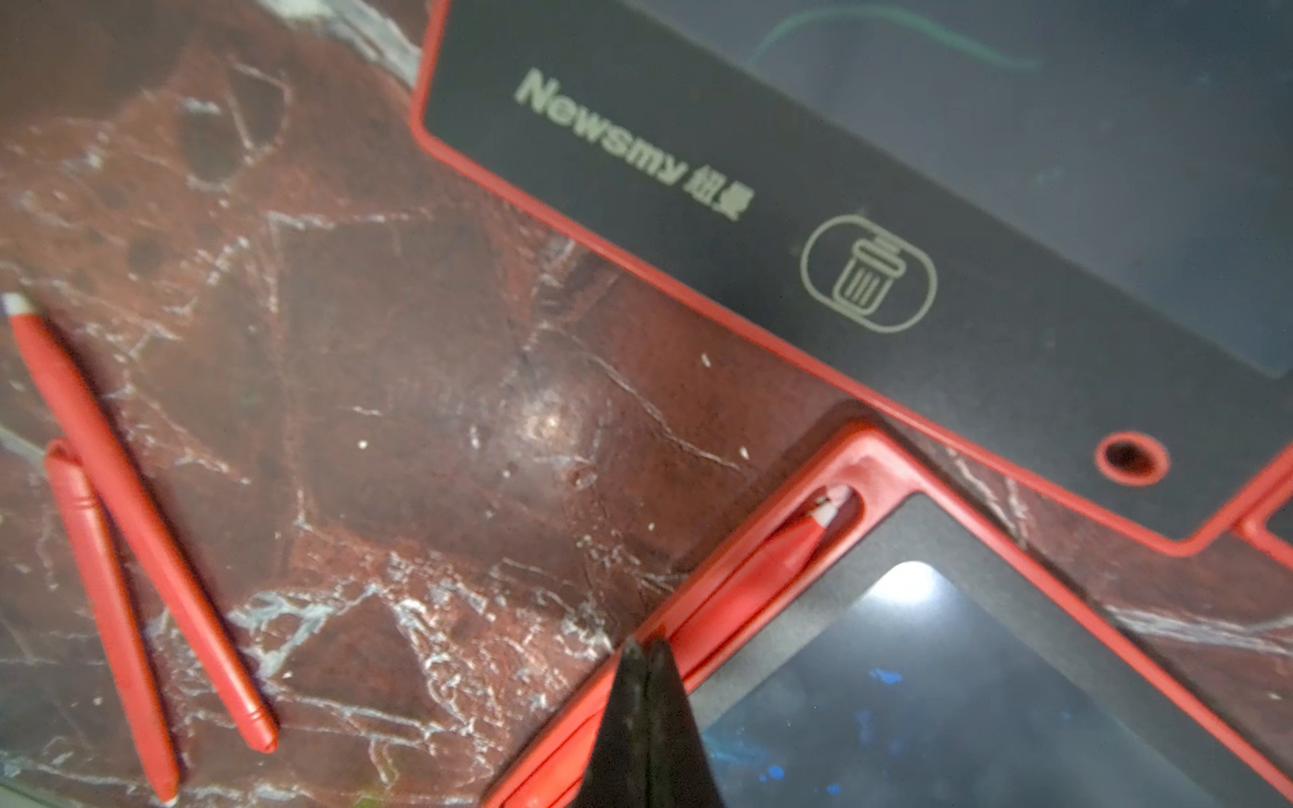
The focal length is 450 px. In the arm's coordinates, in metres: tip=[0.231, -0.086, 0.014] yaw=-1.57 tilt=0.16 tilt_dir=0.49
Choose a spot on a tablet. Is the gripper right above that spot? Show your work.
Tablet: pixel (1014, 699)
Where the gripper would land: (647, 639)
Gap right in the picture ≈ 0.074 m
Gap up in the picture ≈ -0.004 m
Picture right, in the arm's axes = (cos(yaw), sin(yaw)) = (cos(-1.57), sin(-1.57)) = (0.001, -1.000)
Picture up, in the arm's axes = (-sin(yaw), cos(yaw)) = (1.000, 0.001)
Move = gap right × picture right + gap up × picture up = 0.074 × (0.001, -1.000) + (-0.004) × (1.000, 0.001) = (-0.004, -0.074) m
Goal = tip + move = (0.231, -0.086) + (-0.004, -0.074) = (0.227, -0.160) m
Distance to move = √((-0.004)² + (-0.074)²) = 0.074 m
Lined up (within 0.02 m)? 0.074 ≥ 0.02, so no
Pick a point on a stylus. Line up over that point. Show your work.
Stylus: pixel (759, 569)
Where the gripper would land: (647, 639)
Gap right in the picture ≈ 0.022 m
Gap up in the picture ≈ 0.022 m
Picture right, in the arm's axes = (cos(yaw), sin(yaw)) = (cos(-1.57), sin(-1.57)) = (0.001, -1.000)
Picture up, in the arm's axes = (-sin(yaw), cos(yaw)) = (1.000, 0.001)
Move = gap right × picture right + gap up × picture up = 0.022 × (0.001, -1.000) + 0.022 × (1.000, 0.001) = (0.022, -0.022) m
Goal = tip + move = (0.231, -0.086) + (0.022, -0.022) = (0.253, -0.108) m
Distance to move = √(0.022² + (-0.022)²) = 0.031 m
Lined up before moving (within 0.02 m)? 0.031 ≥ 0.02, so no
